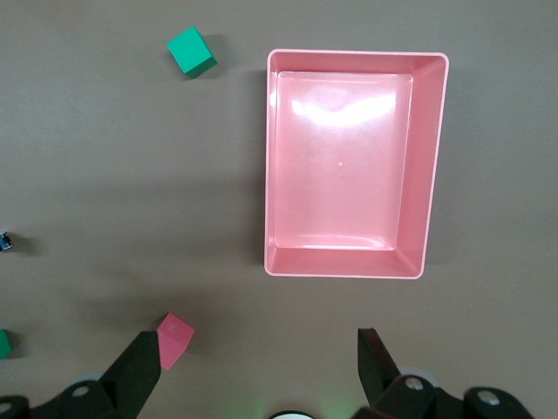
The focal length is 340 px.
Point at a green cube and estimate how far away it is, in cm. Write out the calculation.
Position in the image: (188, 48)
Endpoints: (177, 62), (206, 44)
Apparent span = sqrt((206 - 177)^2 + (62 - 44)^2) = 34 px
True span ≈ 5.0 cm
Distance from the camera = focal length * true span / apparent span = 340 * 5.0 / 34 = 50.0 cm
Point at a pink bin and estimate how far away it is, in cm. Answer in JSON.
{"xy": [355, 115], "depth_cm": 55.3}
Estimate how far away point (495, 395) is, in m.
0.094
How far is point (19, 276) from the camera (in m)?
0.628
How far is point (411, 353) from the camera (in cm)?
65.2
